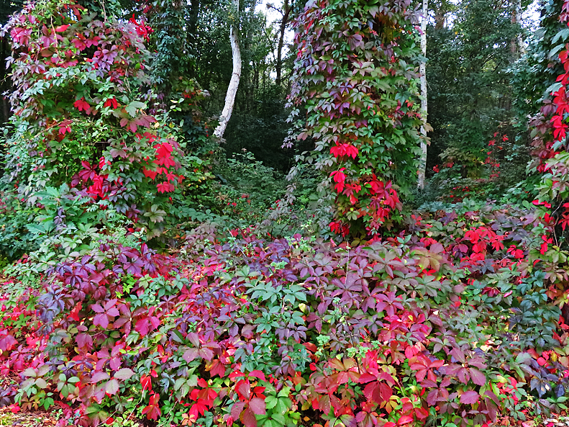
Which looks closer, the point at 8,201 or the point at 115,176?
the point at 115,176

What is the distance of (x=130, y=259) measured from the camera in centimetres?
306

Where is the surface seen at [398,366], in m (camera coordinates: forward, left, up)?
(2.48, -0.76, -1.01)

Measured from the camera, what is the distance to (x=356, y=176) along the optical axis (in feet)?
12.6

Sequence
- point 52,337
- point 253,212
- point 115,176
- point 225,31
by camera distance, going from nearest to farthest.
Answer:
point 52,337 → point 115,176 → point 253,212 → point 225,31

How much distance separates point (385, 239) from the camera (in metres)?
4.10

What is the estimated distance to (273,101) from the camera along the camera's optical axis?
1475cm

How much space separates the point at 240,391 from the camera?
2192 millimetres

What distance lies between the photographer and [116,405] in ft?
7.96

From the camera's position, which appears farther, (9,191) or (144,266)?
(9,191)

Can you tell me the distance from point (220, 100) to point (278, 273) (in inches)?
525

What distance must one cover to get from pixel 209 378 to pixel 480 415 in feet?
5.47

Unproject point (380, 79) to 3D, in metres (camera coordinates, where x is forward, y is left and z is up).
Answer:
(3.87, -0.98, 1.36)

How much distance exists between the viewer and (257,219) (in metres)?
5.80

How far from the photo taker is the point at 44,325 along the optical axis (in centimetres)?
265

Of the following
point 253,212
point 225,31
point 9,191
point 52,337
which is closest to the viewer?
point 52,337

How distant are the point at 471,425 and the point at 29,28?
15.7ft

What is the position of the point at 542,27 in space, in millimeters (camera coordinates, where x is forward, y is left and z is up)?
(4467, -3096, 2231)

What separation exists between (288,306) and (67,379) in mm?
1452

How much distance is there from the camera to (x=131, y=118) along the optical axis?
3.66 meters

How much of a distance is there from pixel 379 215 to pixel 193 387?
2.36 metres

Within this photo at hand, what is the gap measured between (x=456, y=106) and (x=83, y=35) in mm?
12682

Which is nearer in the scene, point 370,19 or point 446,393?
point 446,393
